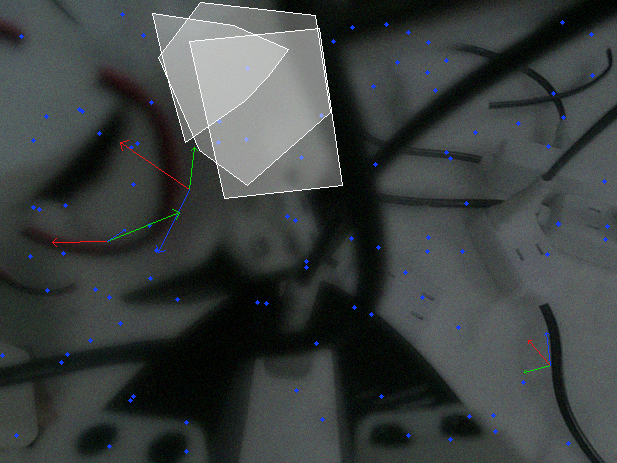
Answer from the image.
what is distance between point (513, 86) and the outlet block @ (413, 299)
Around 0.194 m
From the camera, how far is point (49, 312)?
Around 0.221 m
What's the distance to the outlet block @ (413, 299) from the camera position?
Around 0.210 m
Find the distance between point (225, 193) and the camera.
Around 0.087 m
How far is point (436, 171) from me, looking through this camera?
Around 0.274 m
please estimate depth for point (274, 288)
Around 0.130 m
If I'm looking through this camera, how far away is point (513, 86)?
Around 0.312 m
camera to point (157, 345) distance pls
Around 0.096 m
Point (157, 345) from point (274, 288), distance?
Around 0.041 m
